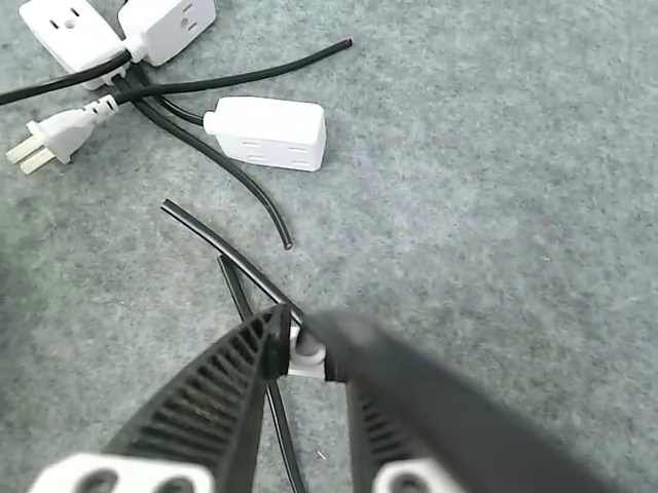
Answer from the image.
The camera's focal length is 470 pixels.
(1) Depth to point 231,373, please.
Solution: 10.2 cm
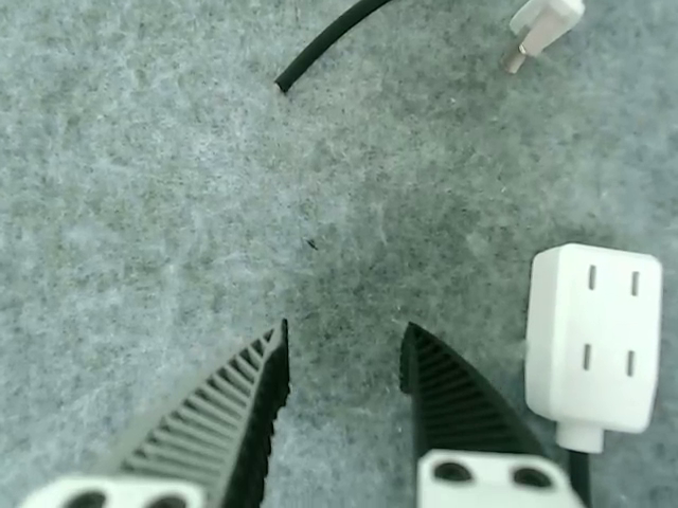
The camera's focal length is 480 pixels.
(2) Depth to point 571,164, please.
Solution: 13.7 cm
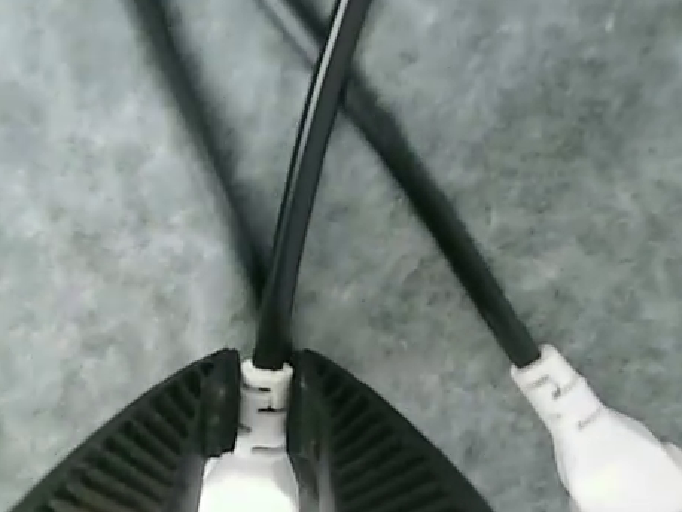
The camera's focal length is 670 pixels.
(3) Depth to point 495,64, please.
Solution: 12.0 cm
